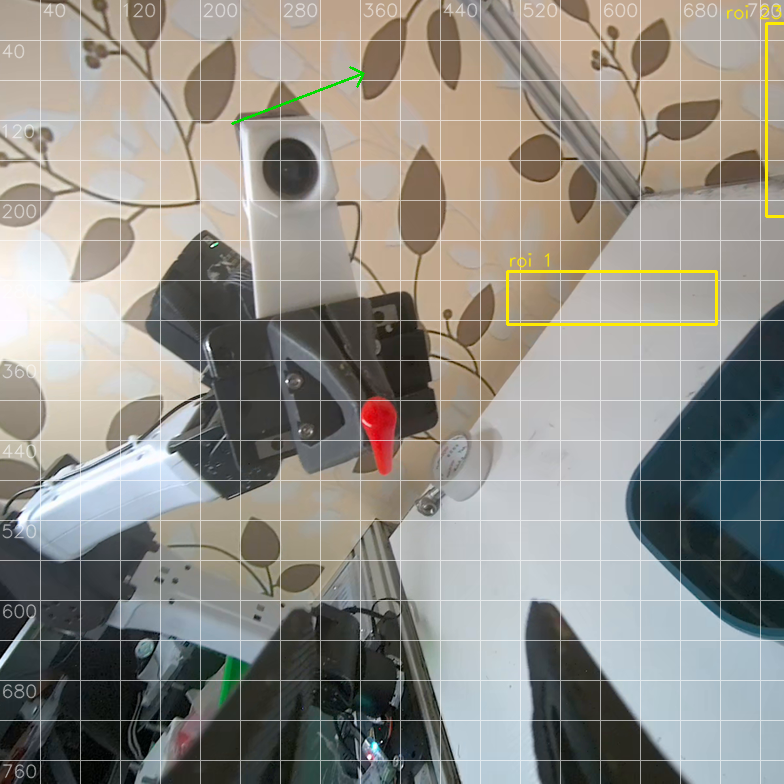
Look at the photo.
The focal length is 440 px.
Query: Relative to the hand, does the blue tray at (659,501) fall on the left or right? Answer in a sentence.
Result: For the blue tray at (659,501), it's right.
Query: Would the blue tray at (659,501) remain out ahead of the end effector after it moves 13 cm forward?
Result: Yes
